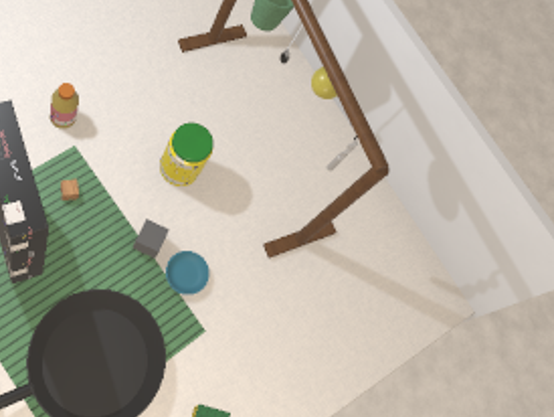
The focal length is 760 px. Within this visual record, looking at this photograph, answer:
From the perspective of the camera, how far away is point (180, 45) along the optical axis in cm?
164.3

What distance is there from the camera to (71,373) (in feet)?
4.527

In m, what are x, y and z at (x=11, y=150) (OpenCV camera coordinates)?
(-0.413, -0.090, 1.164)

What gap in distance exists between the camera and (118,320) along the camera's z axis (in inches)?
56.36

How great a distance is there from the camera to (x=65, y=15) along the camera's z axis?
1.593 meters

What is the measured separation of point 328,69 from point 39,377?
0.724 m

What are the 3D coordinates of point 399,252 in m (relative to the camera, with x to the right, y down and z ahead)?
(0.257, 0.087, 1.659)

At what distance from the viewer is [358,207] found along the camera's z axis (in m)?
1.663

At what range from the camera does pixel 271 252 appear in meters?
1.557

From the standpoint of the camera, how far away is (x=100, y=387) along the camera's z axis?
1388mm

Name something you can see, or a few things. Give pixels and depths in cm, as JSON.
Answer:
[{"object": "pan", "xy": [85, 365], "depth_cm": 139.1}]

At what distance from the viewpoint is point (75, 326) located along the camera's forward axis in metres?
1.405

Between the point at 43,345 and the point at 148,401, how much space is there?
21.1 centimetres
